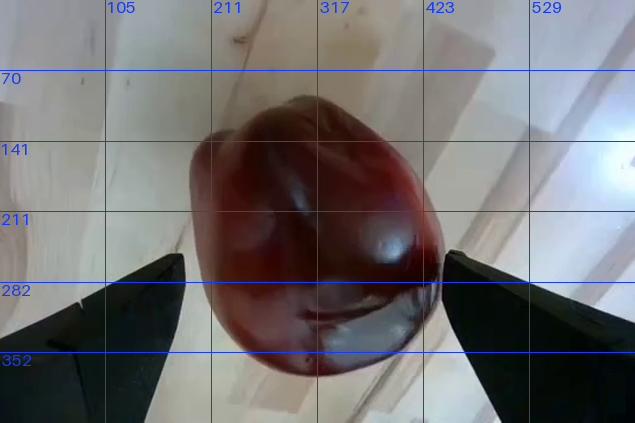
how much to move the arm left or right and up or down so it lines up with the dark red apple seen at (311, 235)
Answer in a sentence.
Getting the TCP in line with the dark red apple seen at (311, 235) takes 4 mm to the left and 17 mm up.
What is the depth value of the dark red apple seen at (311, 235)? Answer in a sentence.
Seen from the camera, the dark red apple seen at (311, 235) lies at a depth of 93 mm.
